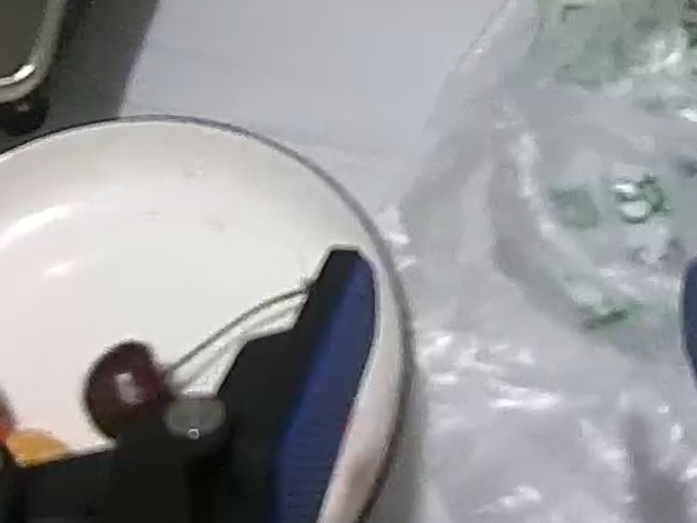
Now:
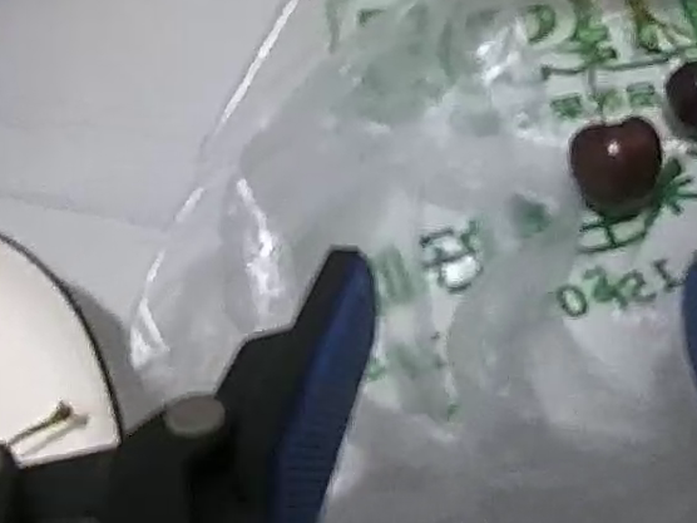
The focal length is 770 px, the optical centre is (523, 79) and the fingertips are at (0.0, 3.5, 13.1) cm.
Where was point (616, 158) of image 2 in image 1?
out of view
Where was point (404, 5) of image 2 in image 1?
[601, 5]
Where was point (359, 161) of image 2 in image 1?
[562, 118]
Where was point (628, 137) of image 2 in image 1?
out of view
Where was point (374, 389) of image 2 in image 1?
[568, 291]
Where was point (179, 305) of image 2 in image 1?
[417, 213]
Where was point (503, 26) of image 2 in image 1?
[664, 34]
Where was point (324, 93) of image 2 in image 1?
[536, 64]
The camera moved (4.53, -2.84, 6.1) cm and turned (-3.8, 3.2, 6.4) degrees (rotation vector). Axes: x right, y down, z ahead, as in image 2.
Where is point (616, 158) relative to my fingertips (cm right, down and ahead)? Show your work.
In image 1: out of view, so can't triangulate
Depth ≈ 20.7 cm
Right of the camera = (x - centre x) × depth / focal length = (616 - 523) × 20.7 / 770 = 2.5 cm
Down from the camera = (y - centre y) × depth / focal length = (158 - 79) × 20.7 / 770 = 2.1 cm
From the fingertips = (right, down, depth) - fingertips = (2.5, 2.1, 20.7) - (0.0, 3.5, 13.1) = (2.5, -1.4, 7.6) cm
Would closing now pinch that exact spot? no
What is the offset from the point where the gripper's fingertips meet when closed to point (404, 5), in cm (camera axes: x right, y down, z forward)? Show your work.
In image 1: (601, 5)
Lens distortion: small
With the camera's turn undone = (601, 5) rotated by (3.8, -3.2, -6.4) degrees = (547, -52)
Shift in x = 547 - 404 = 143 px
Pixels from centre = 547 - 523 = 24 px
Depth = (focal length × move right - pixels from centre × move ahead) / shift = (770 × 4.53 - 24 × 6.1) / 143 = (3488.1 - 146.4) / 143 = 3341.7 / 143 = 23.4 cm
Right of the camera = (x - centre x) × depth / focal length = (404 - 523) × 23.4 / 770 = -3.6 cm
Down from the camera = (y - centre y) × depth / focal length = (5 - 79) × 23.4 / 770 = -2.2 cm
From the fingertips = (right, down, depth) - fingertips = (-3.6, -2.2, 23.4) - (0.0, 3.5, 13.1) = (-3.6, -5.7, 10.3) cm
Would closing now pinch that exact spot? no
